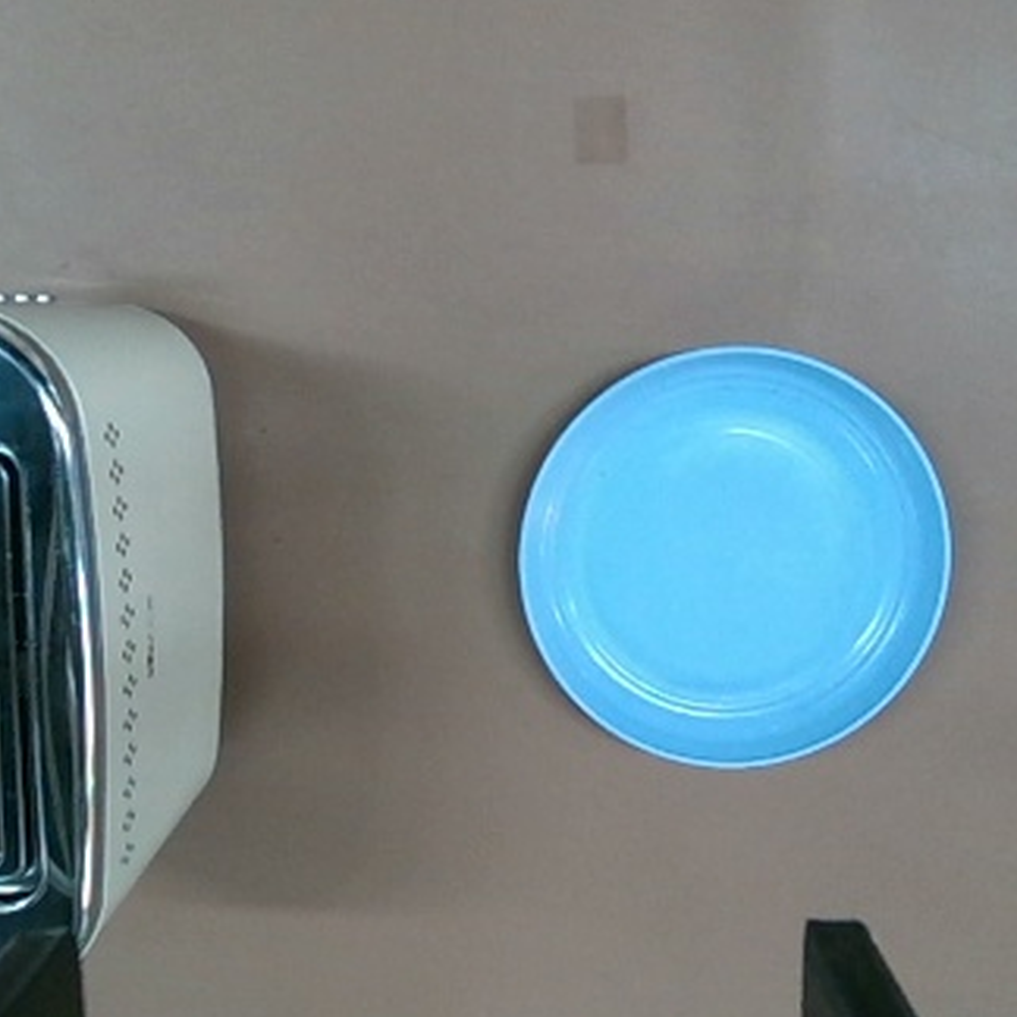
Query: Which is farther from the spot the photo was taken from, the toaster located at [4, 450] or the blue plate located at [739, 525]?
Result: the blue plate
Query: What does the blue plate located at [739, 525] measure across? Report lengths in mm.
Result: 198 millimetres
